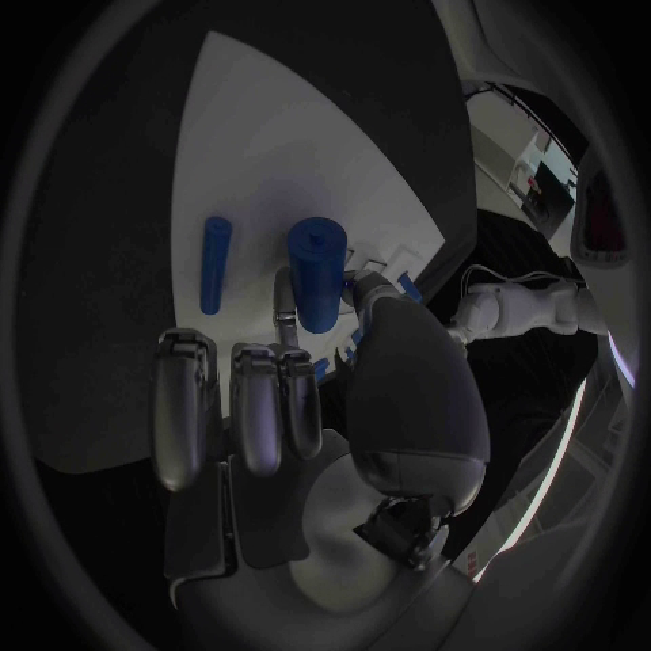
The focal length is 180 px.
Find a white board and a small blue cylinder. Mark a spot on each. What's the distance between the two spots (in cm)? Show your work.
White board: at (261, 149), depth: about 7.3 cm
Small blue cylinder: at (217, 231), depth: about 7.7 cm
Difference in the image plane: about 4.0 cm
Depth difference = 7.7 - 7.3 = 0.4 cm
Distance = sqrt(difference in the image plane^2 + depth difference^2) = sqrt(4.0^2 + 0.4^2) = 4.0 cm
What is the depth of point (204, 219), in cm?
8.0
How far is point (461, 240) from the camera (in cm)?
36.6
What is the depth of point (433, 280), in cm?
44.8
